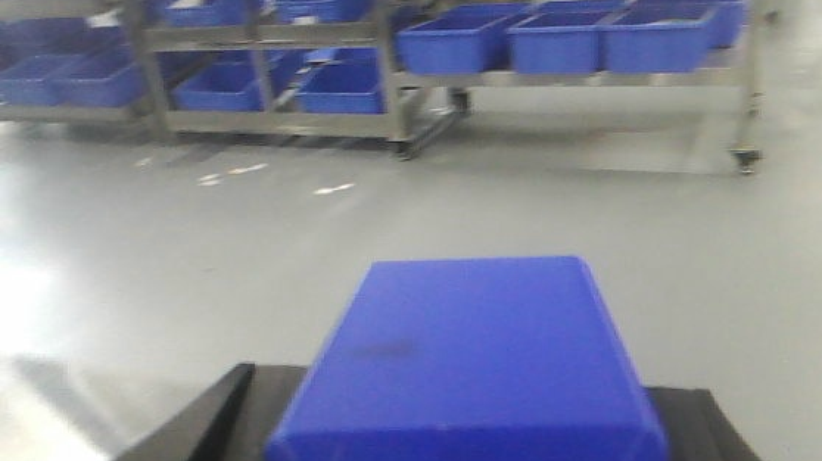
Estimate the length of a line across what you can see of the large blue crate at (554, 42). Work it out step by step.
Physical span ≈ 32.5 cm
Edges: (511, 42), (600, 42)
Apparent span = 600 - 511 = 89 px
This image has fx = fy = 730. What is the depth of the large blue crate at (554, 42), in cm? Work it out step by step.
Depth = focal length * physical span / apparent span = 730 * 32.5 / 89 = 266.6 cm
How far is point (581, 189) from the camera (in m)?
2.701
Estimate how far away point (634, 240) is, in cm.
230.6
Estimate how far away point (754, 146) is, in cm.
258.3
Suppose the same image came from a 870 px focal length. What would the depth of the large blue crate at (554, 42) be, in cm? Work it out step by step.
Depth = focal length * physical span / apparent span = 870 * 32.5 / 89 = 317.7 cm
